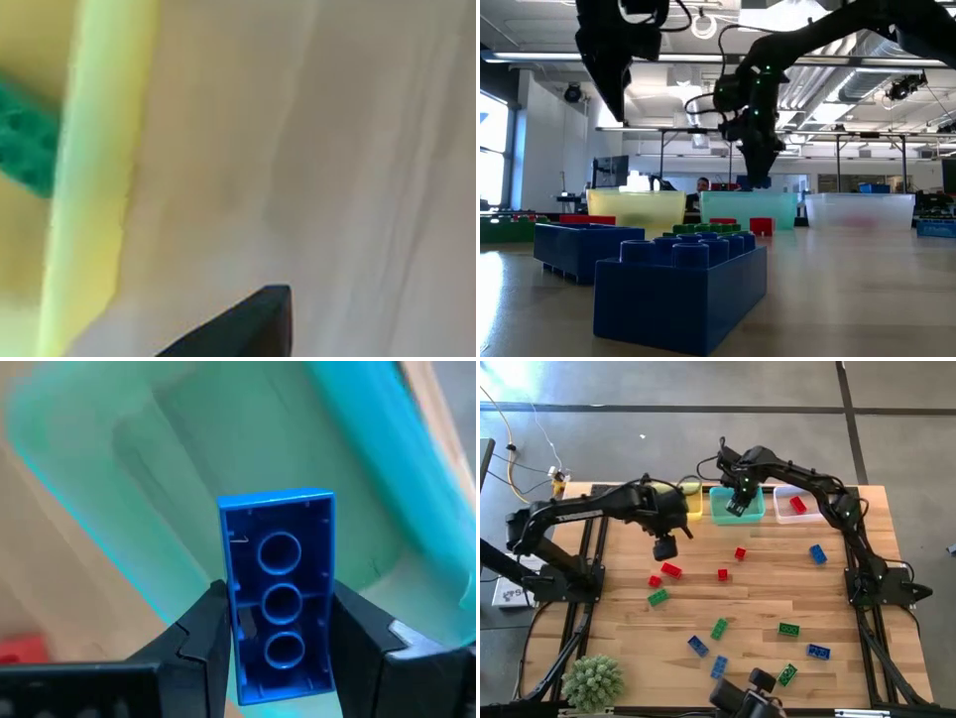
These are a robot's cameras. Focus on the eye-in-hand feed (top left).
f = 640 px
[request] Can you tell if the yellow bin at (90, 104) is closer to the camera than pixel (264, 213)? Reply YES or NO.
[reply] YES
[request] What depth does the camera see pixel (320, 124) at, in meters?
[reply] 0.27 m
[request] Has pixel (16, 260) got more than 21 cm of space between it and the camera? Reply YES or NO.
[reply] YES
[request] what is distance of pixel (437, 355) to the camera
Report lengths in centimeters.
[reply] 26 cm
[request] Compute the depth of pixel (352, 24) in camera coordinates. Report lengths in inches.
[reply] 10 in
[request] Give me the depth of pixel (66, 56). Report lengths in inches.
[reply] 12 in
